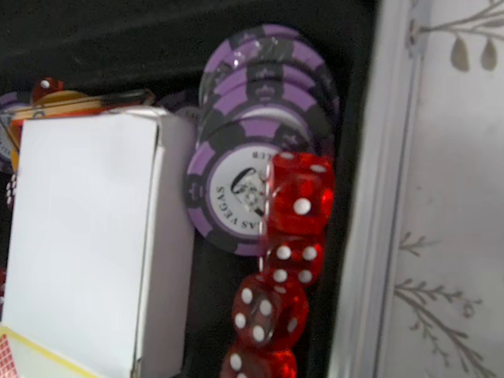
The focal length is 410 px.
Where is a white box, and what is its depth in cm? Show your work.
Pixel: (102, 230)
Endpoints: (88, 370), (113, 113)
Apparent span = sqrt((113 - 88)^2 + (370 - 113)^2) = 258 px
Real span: about 7.9 cm
Depth = focal length * real span / apparent span = 410 * 7.9 / 258 = 12.6 cm
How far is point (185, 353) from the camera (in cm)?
13.9
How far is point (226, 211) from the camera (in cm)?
12.0
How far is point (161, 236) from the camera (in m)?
0.127
